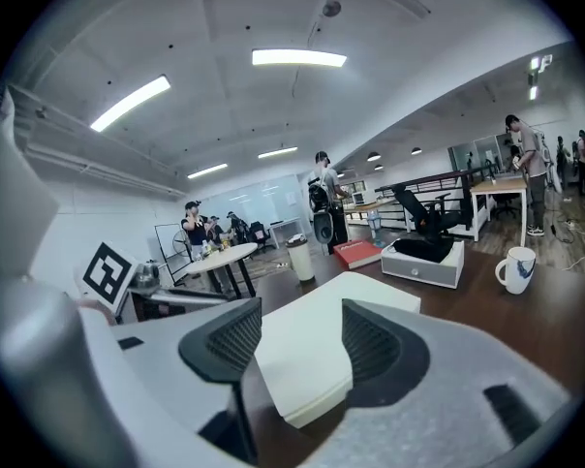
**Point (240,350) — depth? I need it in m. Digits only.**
0.072

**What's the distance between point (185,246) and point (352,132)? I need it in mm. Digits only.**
5845

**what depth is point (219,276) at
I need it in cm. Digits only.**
242.2

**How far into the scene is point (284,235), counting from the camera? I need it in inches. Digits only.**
189.3

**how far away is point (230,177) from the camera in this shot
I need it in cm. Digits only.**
470.1

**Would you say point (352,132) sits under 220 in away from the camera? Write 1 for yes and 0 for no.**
1

